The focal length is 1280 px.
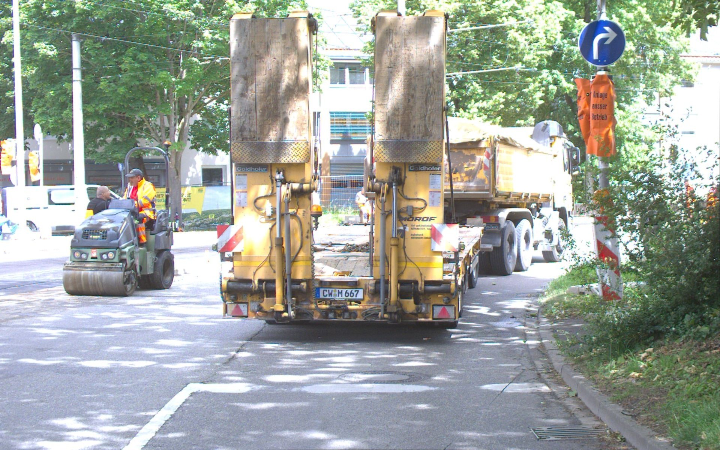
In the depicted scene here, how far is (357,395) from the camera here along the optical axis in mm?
10243

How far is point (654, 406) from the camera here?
873 cm

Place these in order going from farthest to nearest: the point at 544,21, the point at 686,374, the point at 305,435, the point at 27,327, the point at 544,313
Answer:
the point at 544,21
the point at 544,313
the point at 27,327
the point at 686,374
the point at 305,435

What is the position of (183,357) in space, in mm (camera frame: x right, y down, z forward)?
(-1718, 1347, 12695)

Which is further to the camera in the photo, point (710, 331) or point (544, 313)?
point (544, 313)

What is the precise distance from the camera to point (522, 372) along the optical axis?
11629 mm

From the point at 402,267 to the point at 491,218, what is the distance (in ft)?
37.8

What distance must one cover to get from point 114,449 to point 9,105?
148ft

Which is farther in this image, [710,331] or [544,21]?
[544,21]

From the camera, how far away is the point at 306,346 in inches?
535

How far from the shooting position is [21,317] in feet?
54.1

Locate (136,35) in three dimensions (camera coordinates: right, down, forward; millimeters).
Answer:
(-7898, -6546, 45825)

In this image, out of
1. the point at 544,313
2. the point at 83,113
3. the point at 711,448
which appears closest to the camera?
the point at 711,448

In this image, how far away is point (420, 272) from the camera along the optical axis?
13.1m

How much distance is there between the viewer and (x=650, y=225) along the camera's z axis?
406 inches

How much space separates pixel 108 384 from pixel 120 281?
28.8ft

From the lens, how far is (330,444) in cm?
825

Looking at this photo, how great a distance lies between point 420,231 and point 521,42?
42813 mm

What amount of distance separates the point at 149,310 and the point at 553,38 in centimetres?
4109

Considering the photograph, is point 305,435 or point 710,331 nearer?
point 305,435

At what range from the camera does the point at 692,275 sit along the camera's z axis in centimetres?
1013

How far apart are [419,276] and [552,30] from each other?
44.7m

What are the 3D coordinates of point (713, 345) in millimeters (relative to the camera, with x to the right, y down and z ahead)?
(2783, 969, 10061)
